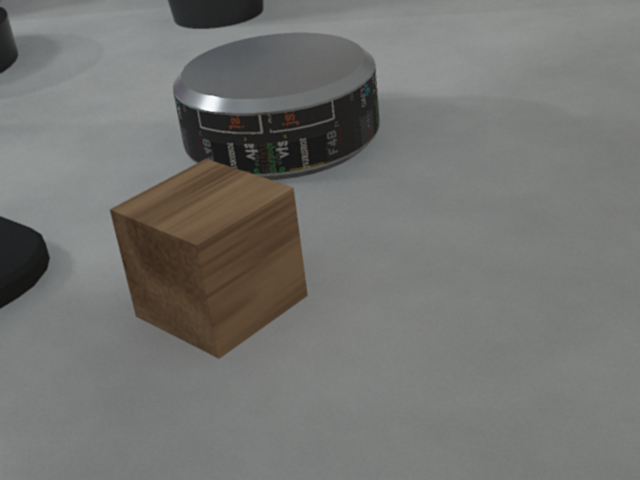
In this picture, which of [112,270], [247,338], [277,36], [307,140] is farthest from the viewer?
[277,36]

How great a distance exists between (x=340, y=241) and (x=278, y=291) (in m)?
0.047

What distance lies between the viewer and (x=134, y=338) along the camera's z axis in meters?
0.292

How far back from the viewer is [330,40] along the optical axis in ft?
1.344

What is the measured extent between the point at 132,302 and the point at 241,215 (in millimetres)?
54

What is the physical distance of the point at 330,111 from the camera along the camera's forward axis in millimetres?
365

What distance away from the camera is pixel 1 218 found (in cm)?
35.0

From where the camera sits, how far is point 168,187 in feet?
0.956

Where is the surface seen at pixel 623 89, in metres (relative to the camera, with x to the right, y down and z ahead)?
(0.135, -0.067, 0.419)

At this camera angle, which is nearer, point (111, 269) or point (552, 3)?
point (111, 269)

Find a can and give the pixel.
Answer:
(279, 104)

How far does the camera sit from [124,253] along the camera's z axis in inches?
11.36

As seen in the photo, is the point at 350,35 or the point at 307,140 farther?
the point at 350,35

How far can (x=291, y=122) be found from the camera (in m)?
0.360

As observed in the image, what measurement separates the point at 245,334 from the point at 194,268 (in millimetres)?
31

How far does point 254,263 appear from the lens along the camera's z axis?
279 millimetres

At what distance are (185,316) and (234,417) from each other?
4.0 centimetres

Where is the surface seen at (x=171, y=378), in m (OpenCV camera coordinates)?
(-0.043, 0.040, 0.273)
